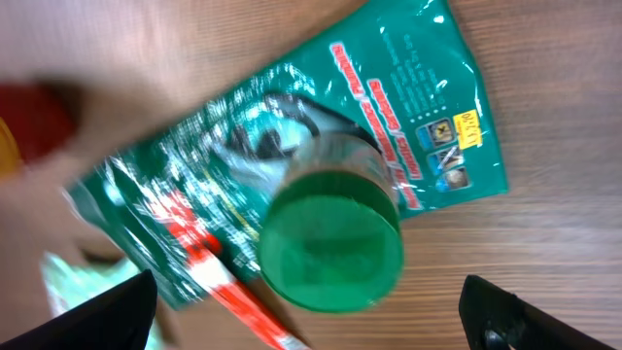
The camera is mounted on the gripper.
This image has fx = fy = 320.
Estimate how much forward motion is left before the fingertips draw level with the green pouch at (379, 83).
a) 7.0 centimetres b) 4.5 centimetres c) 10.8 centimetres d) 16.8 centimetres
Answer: c
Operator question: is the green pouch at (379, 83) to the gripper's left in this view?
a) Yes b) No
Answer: b
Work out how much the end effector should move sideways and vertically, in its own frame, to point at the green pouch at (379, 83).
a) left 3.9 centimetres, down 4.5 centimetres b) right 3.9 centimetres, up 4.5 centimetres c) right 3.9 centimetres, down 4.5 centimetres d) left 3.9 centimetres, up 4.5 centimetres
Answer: b
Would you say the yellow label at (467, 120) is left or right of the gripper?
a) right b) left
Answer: a
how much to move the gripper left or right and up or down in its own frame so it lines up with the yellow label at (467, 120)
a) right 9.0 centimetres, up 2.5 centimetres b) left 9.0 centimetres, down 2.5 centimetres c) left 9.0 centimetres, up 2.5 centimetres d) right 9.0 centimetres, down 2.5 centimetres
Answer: a
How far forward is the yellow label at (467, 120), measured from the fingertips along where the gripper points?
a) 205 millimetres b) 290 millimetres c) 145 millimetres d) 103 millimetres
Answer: d
